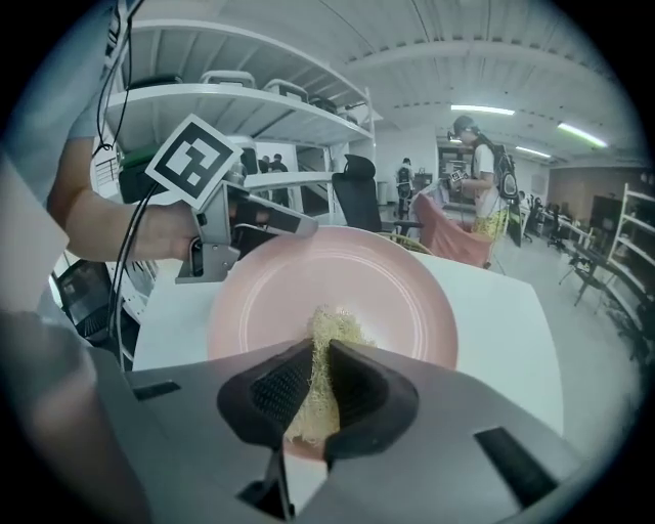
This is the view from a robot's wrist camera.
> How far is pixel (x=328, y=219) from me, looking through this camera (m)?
1.524 metres
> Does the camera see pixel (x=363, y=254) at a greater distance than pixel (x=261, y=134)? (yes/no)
no
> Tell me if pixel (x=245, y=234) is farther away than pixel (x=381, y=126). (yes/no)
no
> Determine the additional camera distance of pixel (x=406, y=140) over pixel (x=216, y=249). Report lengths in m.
3.249 metres
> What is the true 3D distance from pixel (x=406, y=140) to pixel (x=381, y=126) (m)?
0.857 metres
